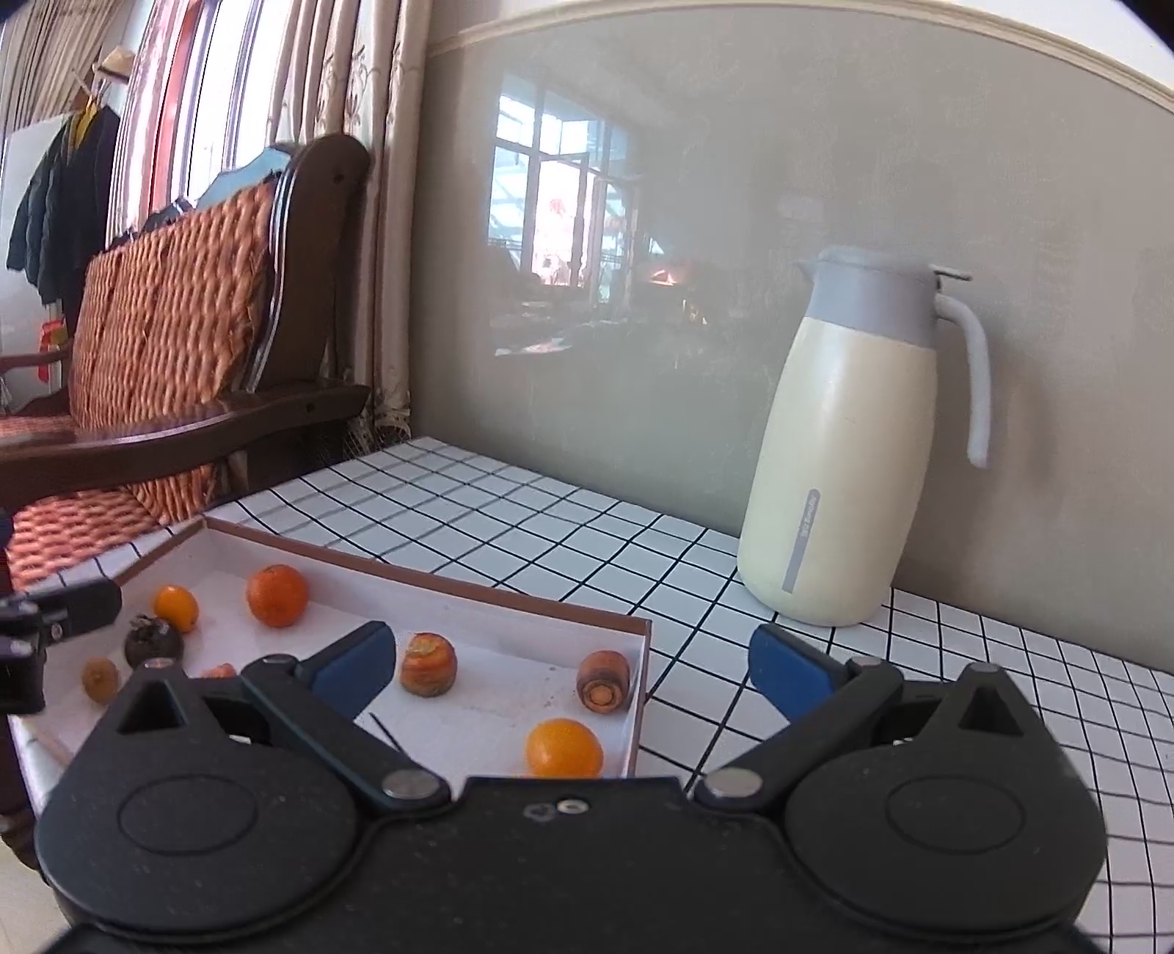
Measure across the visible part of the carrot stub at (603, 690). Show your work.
True size ≈ 3.6 cm
Edge pixels: (603, 649), (603, 714)
Size in the image = 714 - 649 = 65 px
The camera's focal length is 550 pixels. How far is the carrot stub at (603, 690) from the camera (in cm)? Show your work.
Distance = focal length * true size / size in the image = 550 * 3.6 / 65 = 30.5 cm
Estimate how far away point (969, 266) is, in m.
0.354
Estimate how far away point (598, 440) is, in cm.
61.2
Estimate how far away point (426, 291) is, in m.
0.683
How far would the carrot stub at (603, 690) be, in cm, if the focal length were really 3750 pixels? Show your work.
Distance = focal length * true size / size in the image = 3750 * 3.6 / 65 = 207.7 cm
